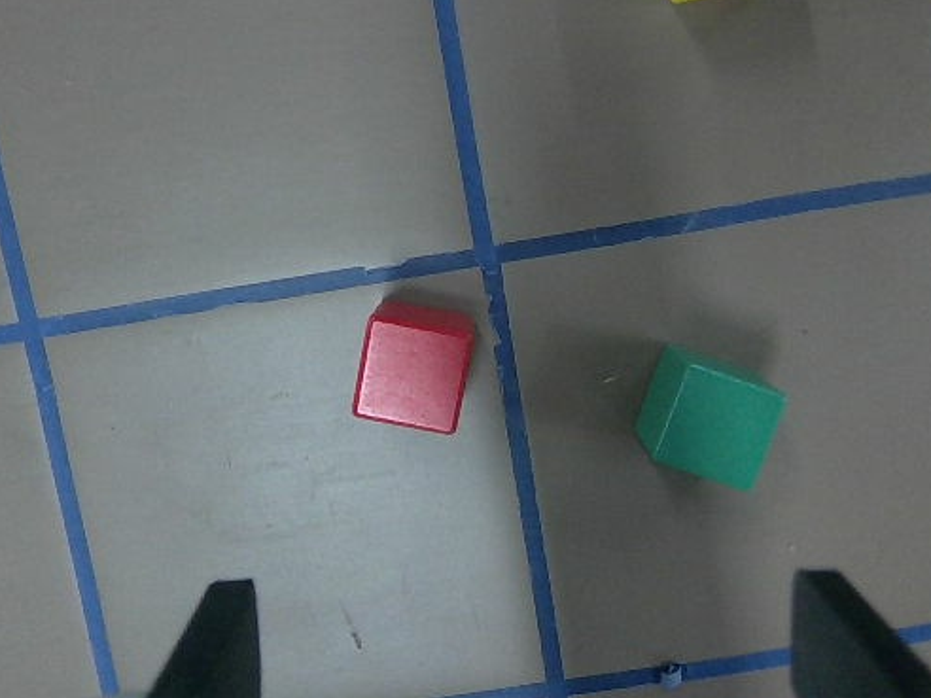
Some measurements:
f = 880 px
If the image were rotated by four quarter turns, would the green cube at (x=706, y=422) sit on the right or left? Answer in JSON.
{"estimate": "right"}
If a cloth were dragged sideways across the view toward the right, which would be the final one it met, the green cube at (x=706, y=422) or the red block at (x=417, y=347)? Answer in JSON.
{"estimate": "the green cube"}
